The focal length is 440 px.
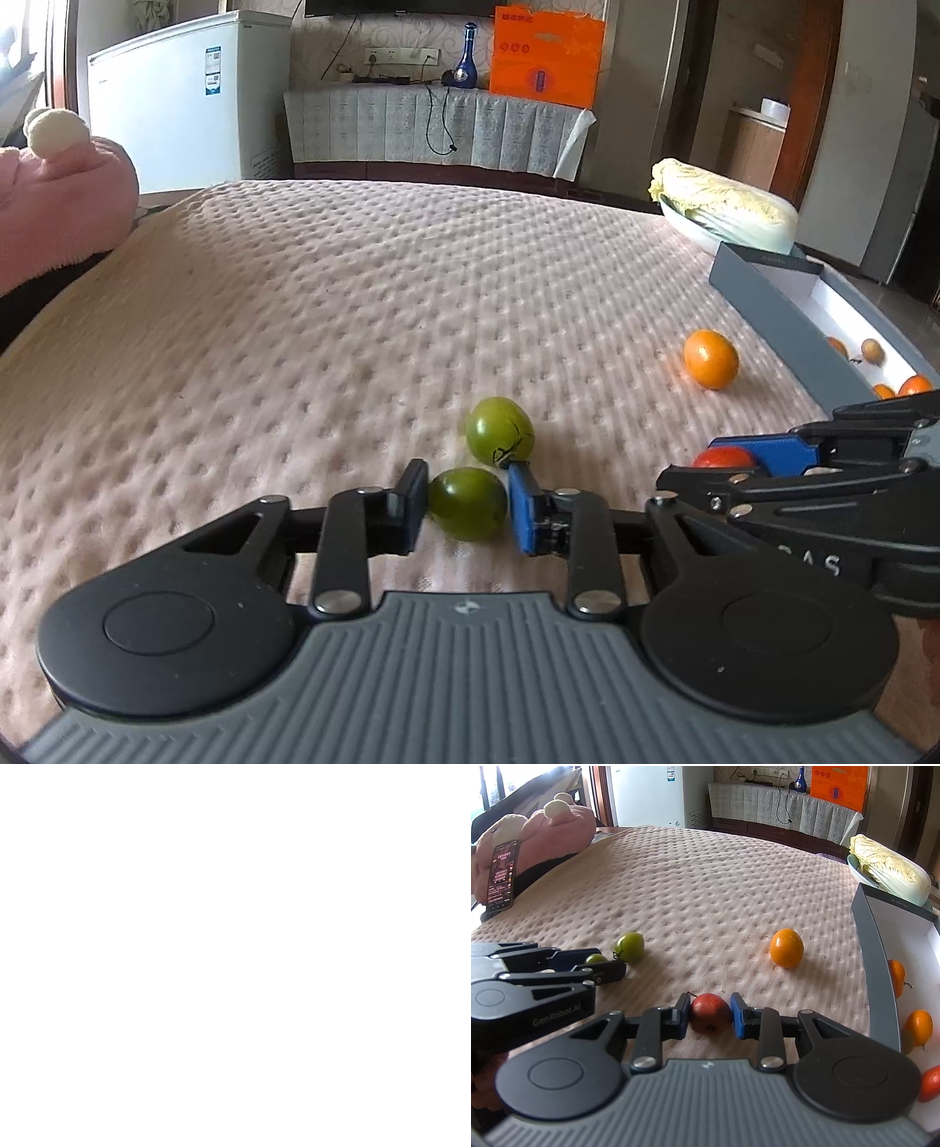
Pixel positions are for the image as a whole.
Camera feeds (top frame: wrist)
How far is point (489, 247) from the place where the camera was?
1.179ft

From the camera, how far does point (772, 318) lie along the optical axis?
0.281m

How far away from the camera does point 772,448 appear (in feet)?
0.510

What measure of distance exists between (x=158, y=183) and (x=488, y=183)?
56.02 inches

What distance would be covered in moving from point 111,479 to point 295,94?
1801 millimetres

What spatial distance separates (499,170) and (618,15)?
1038 millimetres

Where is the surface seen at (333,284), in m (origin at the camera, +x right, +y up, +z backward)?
(-0.094, 0.059, -0.292)

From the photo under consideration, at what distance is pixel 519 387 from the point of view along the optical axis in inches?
8.92

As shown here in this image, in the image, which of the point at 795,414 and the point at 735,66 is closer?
the point at 795,414

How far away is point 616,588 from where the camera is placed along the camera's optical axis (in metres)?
0.062

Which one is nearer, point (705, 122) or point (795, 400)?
point (795, 400)

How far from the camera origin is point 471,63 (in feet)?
5.188

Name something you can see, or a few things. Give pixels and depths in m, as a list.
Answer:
- white fridge (176, 101): 1.180 m
- green tomato (468, 504): 0.137 m

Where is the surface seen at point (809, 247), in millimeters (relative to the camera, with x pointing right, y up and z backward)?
(2215, 787, -2120)

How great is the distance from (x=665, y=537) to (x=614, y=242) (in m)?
0.377

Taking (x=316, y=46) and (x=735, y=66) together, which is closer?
(x=316, y=46)

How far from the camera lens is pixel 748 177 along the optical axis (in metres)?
2.538

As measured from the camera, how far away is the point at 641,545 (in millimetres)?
92
